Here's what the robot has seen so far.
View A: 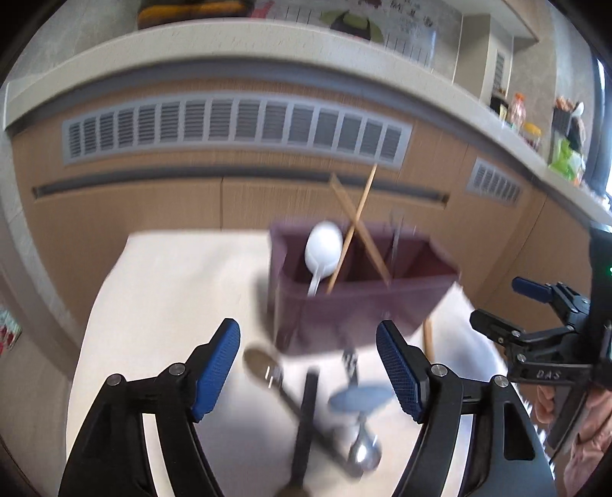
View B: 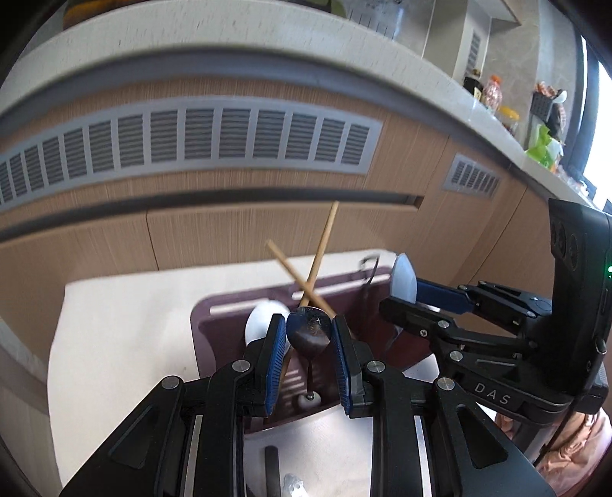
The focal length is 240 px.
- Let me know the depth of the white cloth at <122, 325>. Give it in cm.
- 20.6 cm.
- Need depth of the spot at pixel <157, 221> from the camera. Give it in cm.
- 24.0 cm.
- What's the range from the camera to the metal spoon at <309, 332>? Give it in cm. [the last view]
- 12.1 cm.
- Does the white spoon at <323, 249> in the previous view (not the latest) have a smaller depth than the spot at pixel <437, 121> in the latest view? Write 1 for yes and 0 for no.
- 1
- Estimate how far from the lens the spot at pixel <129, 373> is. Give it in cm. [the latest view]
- 17.0 cm.
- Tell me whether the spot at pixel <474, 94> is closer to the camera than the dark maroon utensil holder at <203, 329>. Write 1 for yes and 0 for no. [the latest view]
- 0
